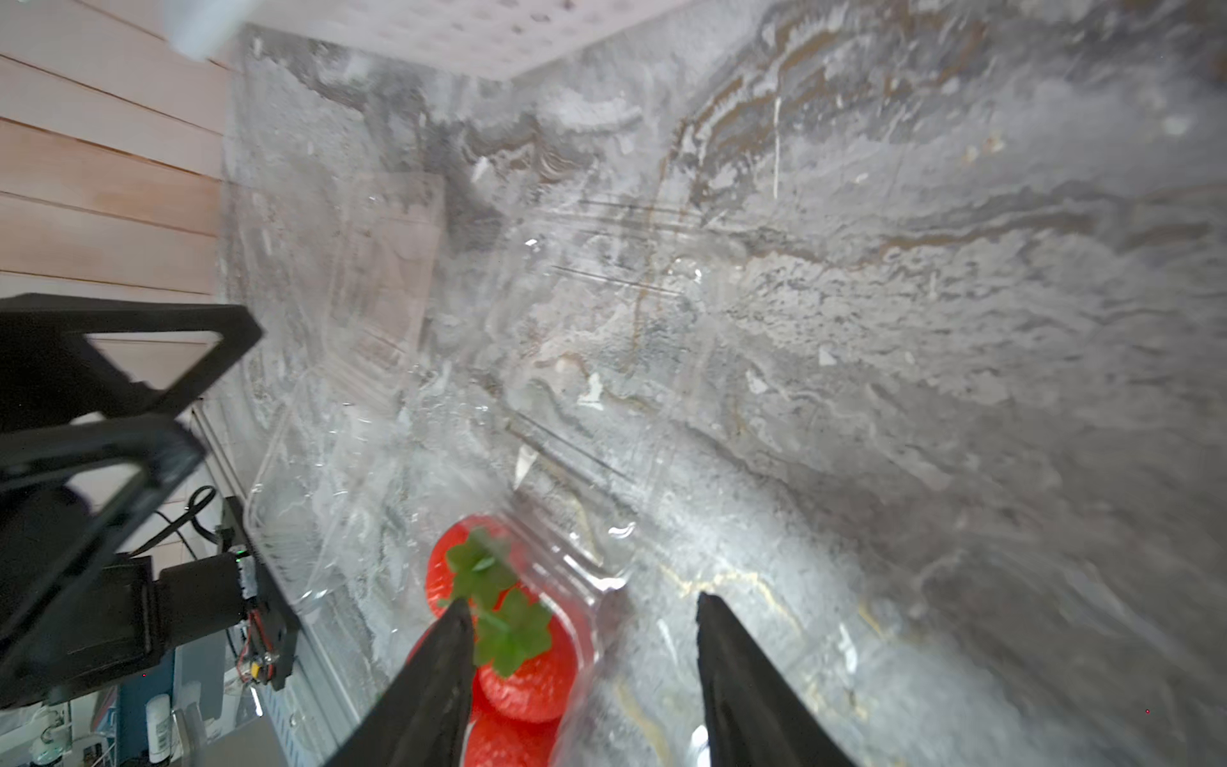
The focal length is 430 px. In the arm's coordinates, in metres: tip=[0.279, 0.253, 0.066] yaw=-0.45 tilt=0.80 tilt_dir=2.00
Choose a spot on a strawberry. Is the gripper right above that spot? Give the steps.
Strawberry: at (505, 741)
Where the gripper would land: (699, 547)
Error right in the picture ≈ -0.059 m
Error up in the picture ≈ -0.069 m
Picture right, in the arm's axes = (cos(yaw), sin(yaw)) = (cos(-0.45), sin(-0.45)) = (0.900, -0.435)
Picture up, in the arm's axes = (-sin(yaw), cos(yaw)) = (0.435, 0.900)
Move = error right * picture right + error up * picture up = -0.059 * (0.900, -0.435) + (-0.069) * (0.435, 0.900) = (-0.083, -0.036) m
Goal = tip + move = (0.279, 0.253) + (-0.083, -0.036) = (0.196, 0.217) m
Distance to move = sqrt((-0.083)^2 + (-0.036)^2) = 0.090 m
Lined up (within 0.02 m)? 0.090 >= 0.02, so no
